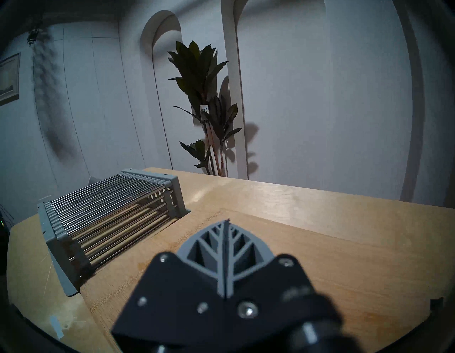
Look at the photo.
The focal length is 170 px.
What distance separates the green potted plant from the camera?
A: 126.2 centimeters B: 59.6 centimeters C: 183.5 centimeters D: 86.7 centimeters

A

